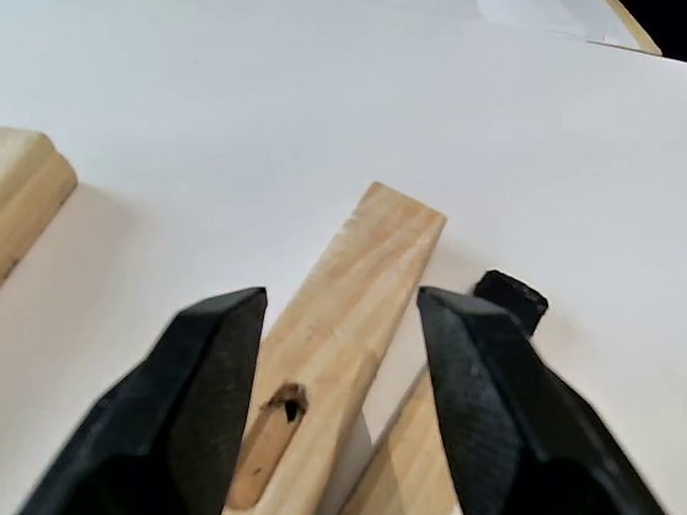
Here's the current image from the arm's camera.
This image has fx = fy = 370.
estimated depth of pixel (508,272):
17.1 centimeters.
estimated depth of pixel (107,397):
5.6 centimeters.
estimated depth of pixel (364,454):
11.9 centimeters.
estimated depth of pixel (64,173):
17.1 centimeters.
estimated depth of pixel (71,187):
17.4 centimeters.
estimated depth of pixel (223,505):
6.9 centimeters.
